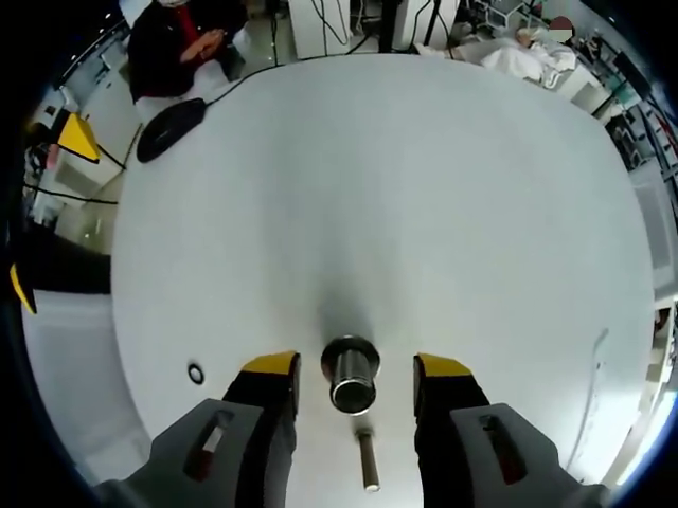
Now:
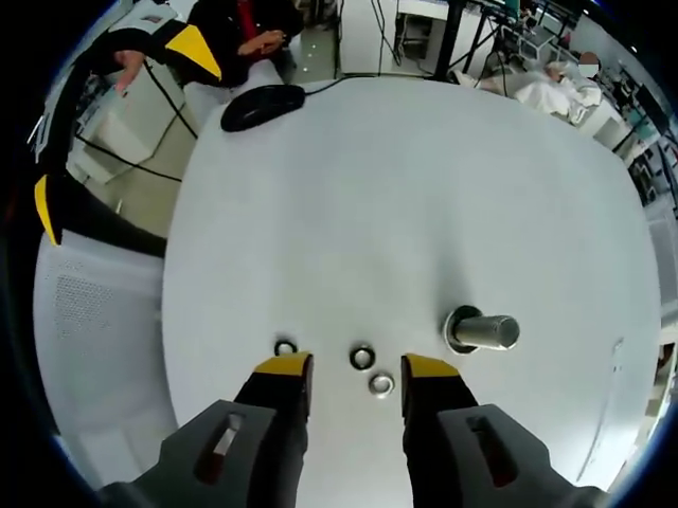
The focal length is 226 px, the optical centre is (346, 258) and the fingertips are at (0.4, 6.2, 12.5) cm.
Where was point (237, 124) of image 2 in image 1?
[153, 150]
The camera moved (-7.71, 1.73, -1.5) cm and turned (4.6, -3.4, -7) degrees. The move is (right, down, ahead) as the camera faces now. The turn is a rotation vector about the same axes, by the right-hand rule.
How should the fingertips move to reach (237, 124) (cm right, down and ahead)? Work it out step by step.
Same point in image 1: (153, 150)
Lens distortion: too large to triangulate
Depth: about 20.3 cm
Right of the camera: about -12.5 cm
Down from the camera: about -15.4 cm
Offset = (right, down, depth) - fingertips = (-12.5, -15.4, 20.3) - (0.4, 6.2, 12.5) = (-12.9, -21.6, 7.8) cm
Between the fingers? no
